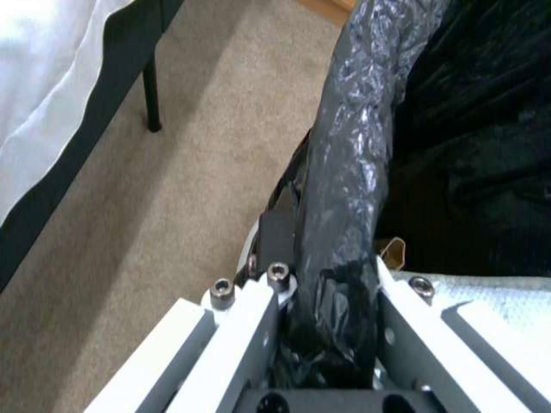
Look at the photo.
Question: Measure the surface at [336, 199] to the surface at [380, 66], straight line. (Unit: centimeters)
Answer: 4.1

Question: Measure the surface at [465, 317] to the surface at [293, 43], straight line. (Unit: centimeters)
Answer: 90.4

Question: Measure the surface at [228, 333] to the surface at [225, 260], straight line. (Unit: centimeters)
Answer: 49.0

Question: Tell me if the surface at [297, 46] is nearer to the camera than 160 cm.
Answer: yes

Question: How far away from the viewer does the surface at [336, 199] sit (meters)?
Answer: 0.080

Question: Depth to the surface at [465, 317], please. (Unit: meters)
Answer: 0.075

